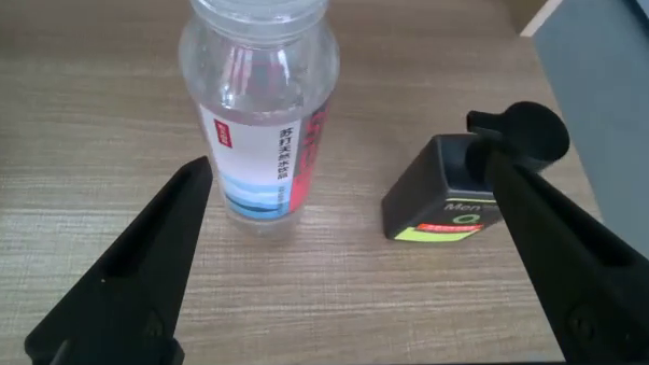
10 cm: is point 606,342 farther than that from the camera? no
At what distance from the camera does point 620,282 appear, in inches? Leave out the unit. 2.8
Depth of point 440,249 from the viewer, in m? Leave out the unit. 0.277
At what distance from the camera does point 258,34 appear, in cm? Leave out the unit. 9.4
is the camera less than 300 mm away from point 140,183 yes
